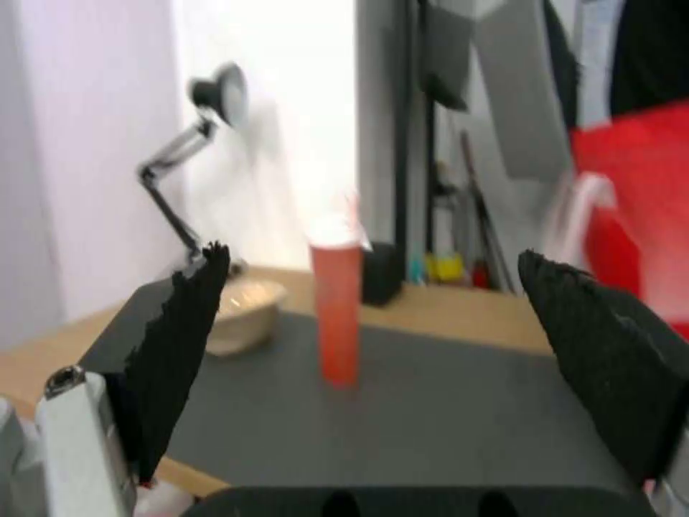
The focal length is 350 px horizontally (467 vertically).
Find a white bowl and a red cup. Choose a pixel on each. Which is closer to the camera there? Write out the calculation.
White bowl: pixel (250, 309), depth: about 61.6 cm
Red cup: pixel (336, 264), depth: about 49.6 cm
Compare the depths: 49.6 < 61.6
Answer: red cup
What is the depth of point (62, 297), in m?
1.133
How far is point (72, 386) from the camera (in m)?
0.068
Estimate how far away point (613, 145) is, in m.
0.325
